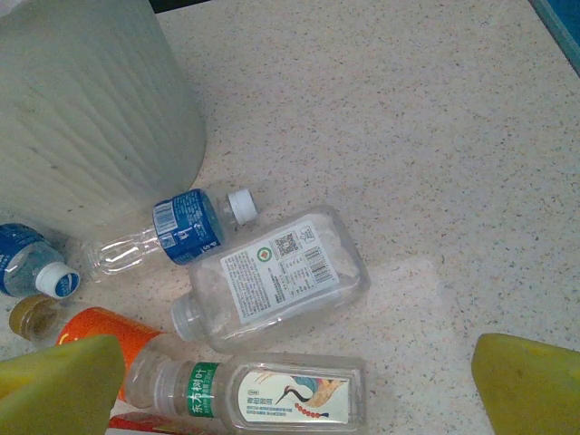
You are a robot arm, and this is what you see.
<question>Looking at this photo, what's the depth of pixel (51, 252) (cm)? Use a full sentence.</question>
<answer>Pixel (51, 252) sits 34.7 centimeters from the camera.</answer>
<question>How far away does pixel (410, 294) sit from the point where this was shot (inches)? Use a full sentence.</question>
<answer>Measured from the camera, pixel (410, 294) is 12.4 inches away.</answer>
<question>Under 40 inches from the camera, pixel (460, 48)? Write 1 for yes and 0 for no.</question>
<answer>1</answer>
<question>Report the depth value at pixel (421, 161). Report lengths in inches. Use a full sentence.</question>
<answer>Pixel (421, 161) is at a depth of 14.5 inches.</answer>
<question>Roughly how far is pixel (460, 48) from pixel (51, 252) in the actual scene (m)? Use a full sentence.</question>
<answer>The actual distance between pixel (460, 48) and pixel (51, 252) is close to 0.506 meters.</answer>
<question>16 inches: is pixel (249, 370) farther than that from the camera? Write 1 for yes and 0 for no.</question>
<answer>0</answer>
